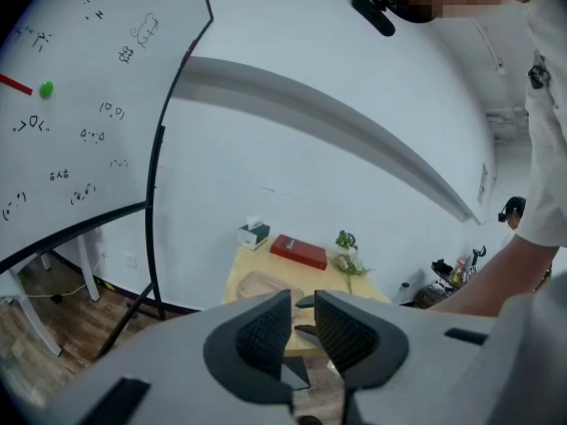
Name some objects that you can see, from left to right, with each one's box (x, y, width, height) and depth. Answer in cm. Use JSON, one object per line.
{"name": "tissue box", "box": [237, 224, 32, 27], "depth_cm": 58.4}
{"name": "red box", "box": [269, 235, 59, 36], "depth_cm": 65.4}
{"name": "green plant", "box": [336, 231, 22, 20], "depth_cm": 77.1}

